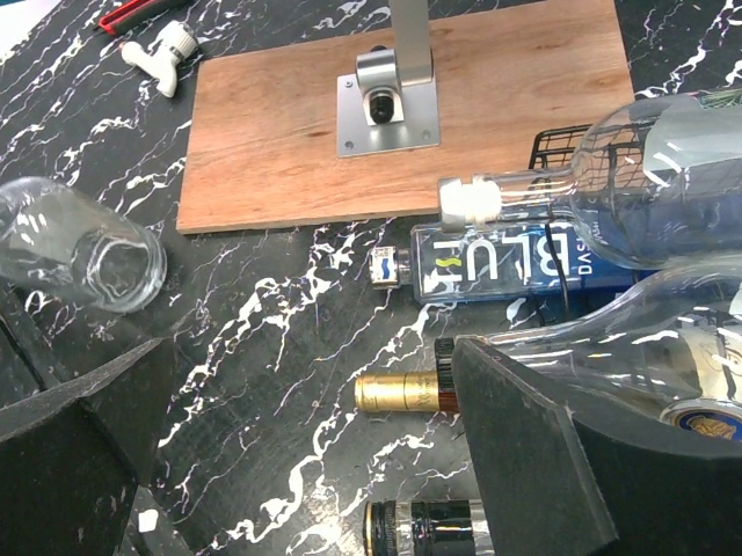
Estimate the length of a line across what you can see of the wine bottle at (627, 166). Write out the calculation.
Physical size ~ 8.5 cm
Edges: (620, 109), (641, 267)
Size in pixels = sqrt((641 - 620)**2 + (267 - 109)**2) = 159 px
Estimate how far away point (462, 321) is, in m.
0.429
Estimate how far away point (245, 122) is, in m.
0.544
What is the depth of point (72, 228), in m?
0.394
